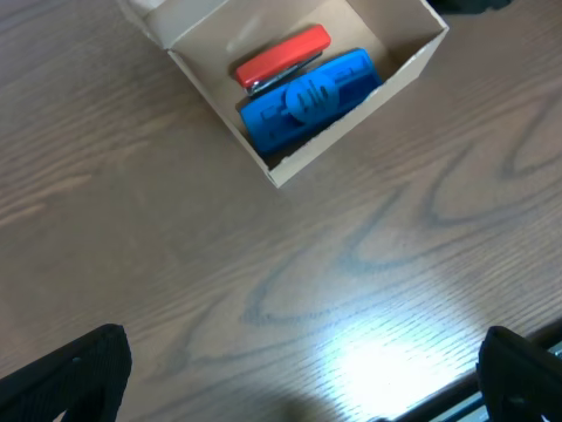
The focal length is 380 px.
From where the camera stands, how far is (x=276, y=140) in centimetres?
38.3

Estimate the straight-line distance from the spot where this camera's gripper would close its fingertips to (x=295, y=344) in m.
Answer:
0.313

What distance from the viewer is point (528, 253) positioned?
1.233ft

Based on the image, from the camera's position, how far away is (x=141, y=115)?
0.421m

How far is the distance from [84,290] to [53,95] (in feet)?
0.713

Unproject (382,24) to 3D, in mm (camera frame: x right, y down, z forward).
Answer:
(103, -190, 381)

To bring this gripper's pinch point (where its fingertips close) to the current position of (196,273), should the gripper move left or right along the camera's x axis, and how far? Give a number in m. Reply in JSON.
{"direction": "left", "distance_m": 0.092}

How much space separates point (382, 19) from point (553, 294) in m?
0.328

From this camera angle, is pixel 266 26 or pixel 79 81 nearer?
pixel 266 26

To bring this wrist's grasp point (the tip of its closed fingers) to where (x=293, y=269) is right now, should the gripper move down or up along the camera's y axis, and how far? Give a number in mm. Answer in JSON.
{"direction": "down", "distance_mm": 26}

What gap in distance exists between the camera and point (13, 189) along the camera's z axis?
42.8 centimetres

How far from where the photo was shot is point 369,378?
381mm

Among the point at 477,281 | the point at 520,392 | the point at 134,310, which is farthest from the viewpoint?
the point at 134,310

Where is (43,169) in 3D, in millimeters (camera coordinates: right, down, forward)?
(-259, -45, 426)

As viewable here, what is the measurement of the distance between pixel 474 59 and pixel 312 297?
306mm

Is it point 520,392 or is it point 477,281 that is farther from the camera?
point 477,281

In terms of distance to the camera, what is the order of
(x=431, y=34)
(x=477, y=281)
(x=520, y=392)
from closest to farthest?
(x=520, y=392) < (x=431, y=34) < (x=477, y=281)

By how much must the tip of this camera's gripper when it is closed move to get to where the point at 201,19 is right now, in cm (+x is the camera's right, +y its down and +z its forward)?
(-7.0, -19.5, 22.8)

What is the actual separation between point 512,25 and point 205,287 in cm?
43.0

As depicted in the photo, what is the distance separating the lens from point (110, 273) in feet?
1.352

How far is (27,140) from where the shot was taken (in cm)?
43.0

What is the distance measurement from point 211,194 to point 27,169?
0.207m

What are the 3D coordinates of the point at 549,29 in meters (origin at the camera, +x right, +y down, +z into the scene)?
(0.288, -0.194, 0.389)

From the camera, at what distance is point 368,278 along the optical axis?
15.29 inches

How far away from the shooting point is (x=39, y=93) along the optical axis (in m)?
0.433

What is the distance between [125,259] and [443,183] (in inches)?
13.54

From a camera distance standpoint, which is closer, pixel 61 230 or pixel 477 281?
pixel 477 281
